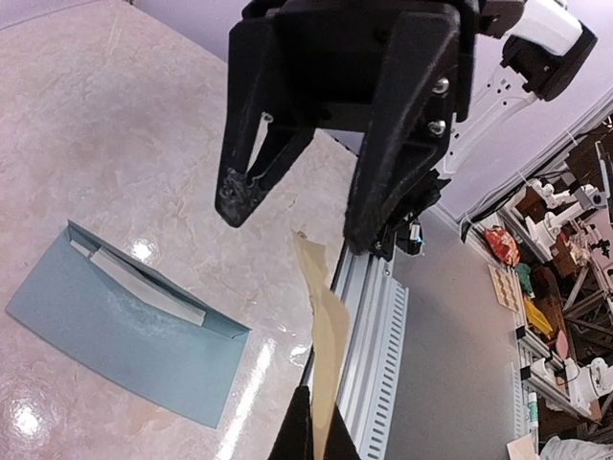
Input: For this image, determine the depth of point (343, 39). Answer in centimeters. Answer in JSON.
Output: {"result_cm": 11}
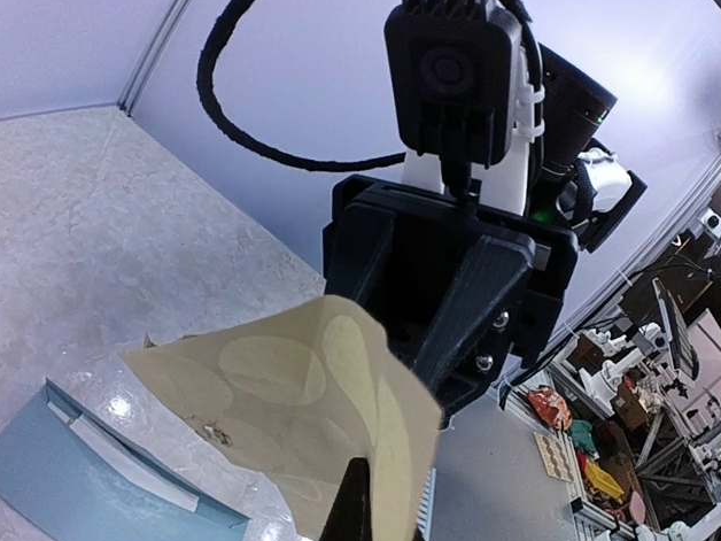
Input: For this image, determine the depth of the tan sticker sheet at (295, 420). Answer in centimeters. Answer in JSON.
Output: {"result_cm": 13}
